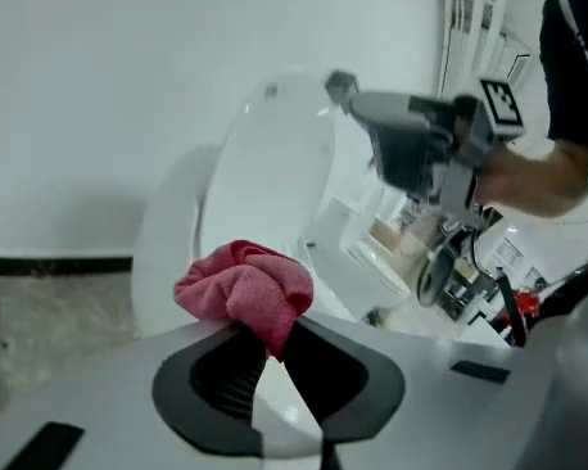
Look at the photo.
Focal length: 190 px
Which is the more faraway one, the cloth at (244, 284) or the point at (132, 180)?
point at (132, 180)

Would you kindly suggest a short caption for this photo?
Gripper holding a pinkish-red cloth indoors

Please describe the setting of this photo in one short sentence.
It is an indoor space with a pale wall, a white toilet-like fixture with its lid raised, and a cluttered area in the background.

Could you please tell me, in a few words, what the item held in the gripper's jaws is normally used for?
Wiping and cleaning surfaces

Which one is farther, camera-wise: the point at (191, 84) or the point at (325, 44)?
point at (325, 44)

What is the depth value of the point at (231, 171) in centimetres?
28.7

